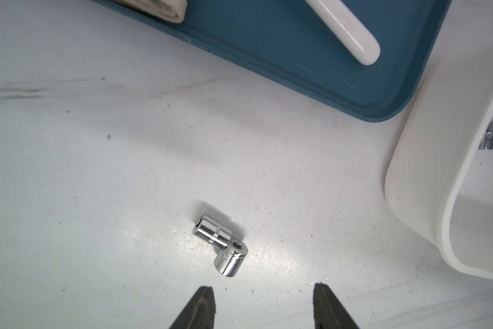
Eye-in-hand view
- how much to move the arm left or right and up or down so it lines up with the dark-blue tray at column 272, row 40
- Right by 0.011 meters / up by 0.096 meters
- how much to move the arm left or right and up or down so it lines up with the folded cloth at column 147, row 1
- Left by 0.054 meters / up by 0.111 meters
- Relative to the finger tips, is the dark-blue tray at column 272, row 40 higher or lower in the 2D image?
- Higher
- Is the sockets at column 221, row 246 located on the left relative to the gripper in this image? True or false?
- True
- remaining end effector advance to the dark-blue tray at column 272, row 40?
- Roughly 0.099 meters
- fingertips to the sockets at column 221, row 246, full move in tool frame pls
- Left by 0.024 meters / down by 0.028 meters / forward by 0.053 meters
